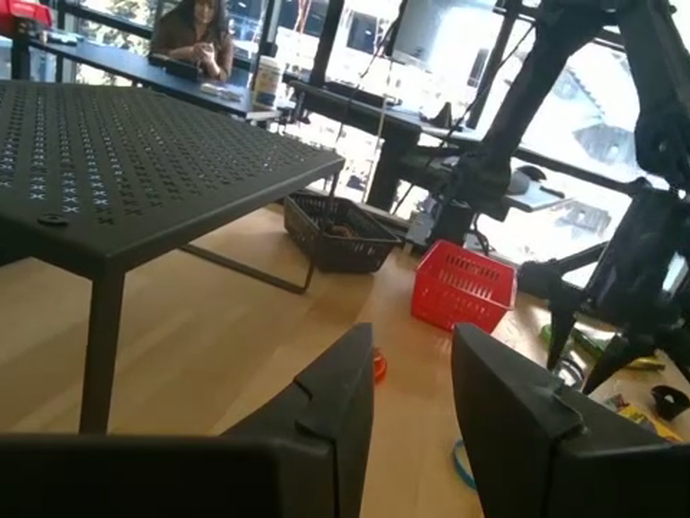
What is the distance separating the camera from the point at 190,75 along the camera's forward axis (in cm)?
238.8

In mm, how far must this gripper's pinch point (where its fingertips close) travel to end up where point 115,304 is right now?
126

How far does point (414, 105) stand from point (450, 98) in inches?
4.74

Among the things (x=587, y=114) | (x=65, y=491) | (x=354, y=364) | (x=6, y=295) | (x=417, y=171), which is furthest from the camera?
(x=587, y=114)

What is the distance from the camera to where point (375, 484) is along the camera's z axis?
12.00 inches

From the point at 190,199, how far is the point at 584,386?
0.448 meters

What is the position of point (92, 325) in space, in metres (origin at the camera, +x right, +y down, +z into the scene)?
(-0.097, 0.026, 0.182)

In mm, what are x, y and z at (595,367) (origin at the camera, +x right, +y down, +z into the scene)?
(261, 113, 468)

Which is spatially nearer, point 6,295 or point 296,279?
point 6,295

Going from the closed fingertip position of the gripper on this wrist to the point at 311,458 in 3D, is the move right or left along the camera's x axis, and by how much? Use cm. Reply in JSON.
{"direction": "left", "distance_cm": 1.9}

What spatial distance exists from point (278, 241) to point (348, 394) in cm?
56.9

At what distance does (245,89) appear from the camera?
242.2cm

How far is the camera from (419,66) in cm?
112.6

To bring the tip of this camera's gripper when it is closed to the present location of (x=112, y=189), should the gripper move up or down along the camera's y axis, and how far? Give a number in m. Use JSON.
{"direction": "up", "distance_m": 0.053}

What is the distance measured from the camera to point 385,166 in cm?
127.9

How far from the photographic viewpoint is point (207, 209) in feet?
0.763

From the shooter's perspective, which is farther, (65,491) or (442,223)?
(442,223)

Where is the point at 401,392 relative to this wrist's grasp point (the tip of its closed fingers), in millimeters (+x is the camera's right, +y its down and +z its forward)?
(34, 95, 293)

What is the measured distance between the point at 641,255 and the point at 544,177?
46.42 inches

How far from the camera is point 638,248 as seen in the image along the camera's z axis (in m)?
0.417

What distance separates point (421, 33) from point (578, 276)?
70.1 cm

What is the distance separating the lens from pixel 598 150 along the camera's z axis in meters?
2.590

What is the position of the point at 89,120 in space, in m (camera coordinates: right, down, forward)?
(-0.174, -0.095, 0.325)

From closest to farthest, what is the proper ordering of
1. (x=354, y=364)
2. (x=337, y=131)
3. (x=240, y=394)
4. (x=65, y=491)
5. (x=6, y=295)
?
(x=65, y=491) < (x=354, y=364) < (x=240, y=394) < (x=6, y=295) < (x=337, y=131)

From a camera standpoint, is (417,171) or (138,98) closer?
(138,98)

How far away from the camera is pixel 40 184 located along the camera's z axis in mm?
208

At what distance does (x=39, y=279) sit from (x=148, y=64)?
239.3 cm
